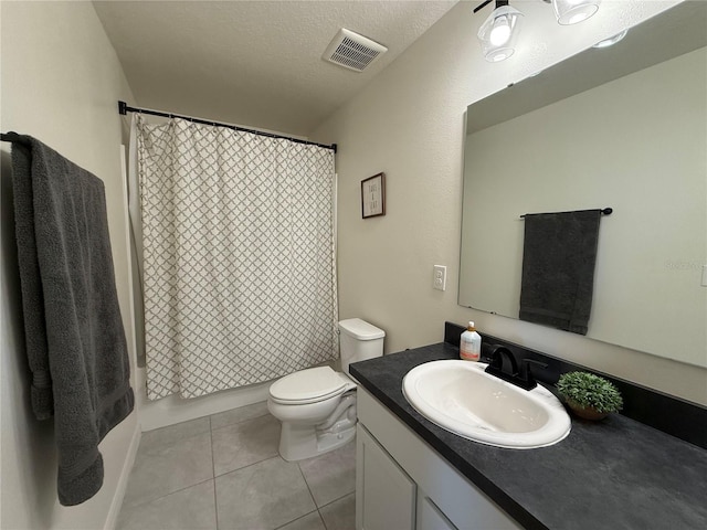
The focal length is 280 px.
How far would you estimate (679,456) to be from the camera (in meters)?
0.64

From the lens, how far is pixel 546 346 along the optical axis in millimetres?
979

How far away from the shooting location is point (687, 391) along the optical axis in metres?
0.70

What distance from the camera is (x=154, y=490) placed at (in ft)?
4.63

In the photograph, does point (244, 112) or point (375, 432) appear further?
point (244, 112)

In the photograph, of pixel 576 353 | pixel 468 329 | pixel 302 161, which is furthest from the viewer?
pixel 302 161

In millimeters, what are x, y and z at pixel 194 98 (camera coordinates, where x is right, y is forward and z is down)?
(-1130, 1974, -1185)

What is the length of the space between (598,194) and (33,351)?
5.13 ft

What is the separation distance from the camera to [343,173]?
7.07ft

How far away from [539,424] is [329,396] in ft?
3.46

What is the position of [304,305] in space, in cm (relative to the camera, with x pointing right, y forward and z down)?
(-39, 219, 32)

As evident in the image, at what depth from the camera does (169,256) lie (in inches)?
70.2

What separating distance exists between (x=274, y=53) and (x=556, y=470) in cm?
202

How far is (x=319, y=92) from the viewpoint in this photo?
190cm

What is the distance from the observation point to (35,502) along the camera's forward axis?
0.71 meters

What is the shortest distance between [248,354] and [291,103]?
1.88m

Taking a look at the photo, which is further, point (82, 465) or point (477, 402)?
point (477, 402)

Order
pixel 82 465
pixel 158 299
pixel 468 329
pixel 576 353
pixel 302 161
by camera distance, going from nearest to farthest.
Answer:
pixel 82 465
pixel 576 353
pixel 468 329
pixel 158 299
pixel 302 161

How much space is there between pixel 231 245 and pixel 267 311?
1.78 ft

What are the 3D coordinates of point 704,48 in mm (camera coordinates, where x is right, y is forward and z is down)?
(837, 661, -518)

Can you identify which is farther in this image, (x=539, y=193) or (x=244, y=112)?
(x=244, y=112)

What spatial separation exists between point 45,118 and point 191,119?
1084 mm

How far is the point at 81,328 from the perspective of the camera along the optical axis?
75 cm
